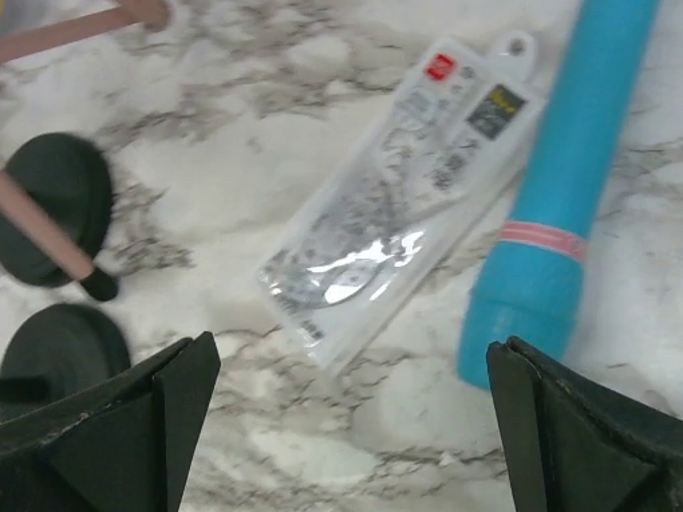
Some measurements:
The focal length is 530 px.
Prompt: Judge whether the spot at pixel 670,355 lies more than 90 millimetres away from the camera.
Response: yep

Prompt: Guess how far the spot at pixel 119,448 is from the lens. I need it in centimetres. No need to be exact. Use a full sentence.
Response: Along the camera's viewing axis, the spot at pixel 119,448 is 10 centimetres out.

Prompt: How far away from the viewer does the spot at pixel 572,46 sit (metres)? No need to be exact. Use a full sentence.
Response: Relative to the camera, the spot at pixel 572,46 sits at a depth of 0.22 metres.

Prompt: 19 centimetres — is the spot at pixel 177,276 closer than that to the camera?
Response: nope

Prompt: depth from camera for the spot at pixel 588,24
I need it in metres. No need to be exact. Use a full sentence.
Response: The depth of the spot at pixel 588,24 is 0.22 metres.

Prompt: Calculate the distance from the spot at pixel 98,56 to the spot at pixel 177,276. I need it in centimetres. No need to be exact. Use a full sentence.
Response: The actual distance between the spot at pixel 98,56 and the spot at pixel 177,276 is close to 19 centimetres.

